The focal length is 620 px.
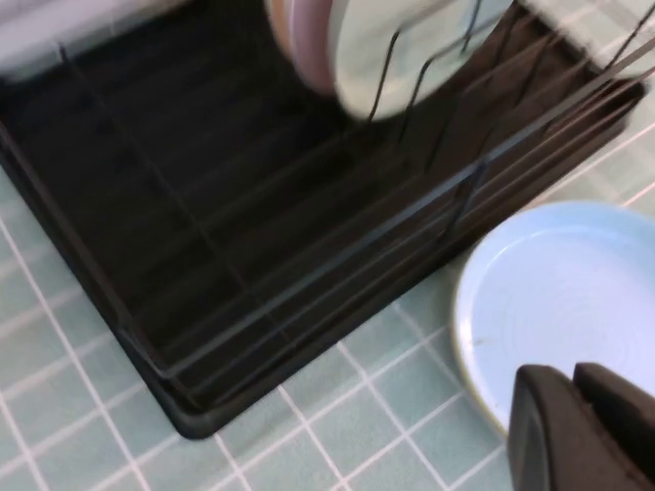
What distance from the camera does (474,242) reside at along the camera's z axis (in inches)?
17.90

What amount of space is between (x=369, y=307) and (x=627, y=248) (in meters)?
0.186

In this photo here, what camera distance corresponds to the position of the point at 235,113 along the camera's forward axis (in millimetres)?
503

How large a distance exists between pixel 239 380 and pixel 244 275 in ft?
0.270

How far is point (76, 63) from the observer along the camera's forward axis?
515mm

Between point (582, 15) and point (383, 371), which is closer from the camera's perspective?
point (383, 371)

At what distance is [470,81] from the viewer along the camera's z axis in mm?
528

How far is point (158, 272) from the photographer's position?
43.6 cm

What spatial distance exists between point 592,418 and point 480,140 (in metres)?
0.431

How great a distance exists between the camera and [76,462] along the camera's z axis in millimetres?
379

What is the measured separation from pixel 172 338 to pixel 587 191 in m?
0.330

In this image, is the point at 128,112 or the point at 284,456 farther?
the point at 128,112

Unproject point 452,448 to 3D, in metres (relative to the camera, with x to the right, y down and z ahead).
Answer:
(0.078, 0.125, 0.396)

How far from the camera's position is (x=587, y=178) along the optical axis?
49.2 cm

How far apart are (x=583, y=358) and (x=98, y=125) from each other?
392 millimetres

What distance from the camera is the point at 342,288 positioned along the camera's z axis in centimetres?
42.1

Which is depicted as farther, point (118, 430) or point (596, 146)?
point (596, 146)

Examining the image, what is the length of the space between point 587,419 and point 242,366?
0.318 meters

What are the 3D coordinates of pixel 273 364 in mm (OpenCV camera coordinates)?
(-36, 72, 396)

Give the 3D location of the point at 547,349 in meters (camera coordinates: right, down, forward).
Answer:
(0.142, 0.064, 0.409)

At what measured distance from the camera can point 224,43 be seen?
1.759 ft
